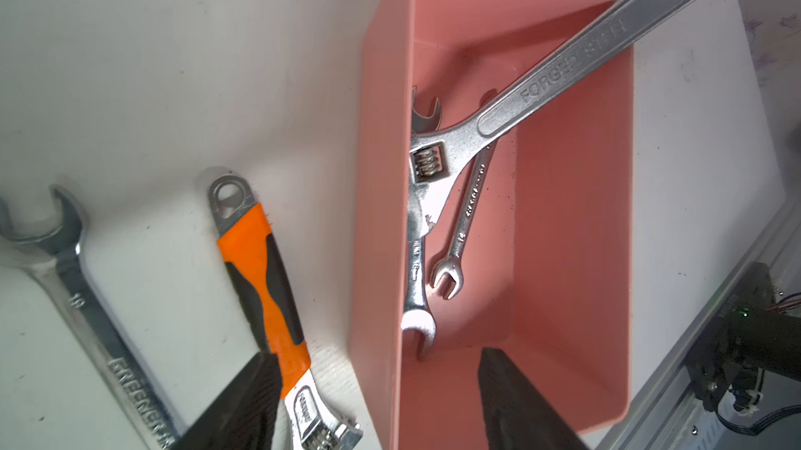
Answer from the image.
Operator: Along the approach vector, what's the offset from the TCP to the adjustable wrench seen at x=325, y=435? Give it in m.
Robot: Around 0.046 meters
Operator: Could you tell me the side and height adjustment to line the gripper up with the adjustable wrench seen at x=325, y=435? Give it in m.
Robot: 0.034 meters left / 0.124 meters down
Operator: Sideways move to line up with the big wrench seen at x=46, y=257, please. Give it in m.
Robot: 0.157 meters left
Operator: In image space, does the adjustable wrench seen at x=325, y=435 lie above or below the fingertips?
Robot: Below
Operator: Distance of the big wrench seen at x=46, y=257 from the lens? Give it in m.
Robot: Around 0.150 meters
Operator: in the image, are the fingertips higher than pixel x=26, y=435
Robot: Yes
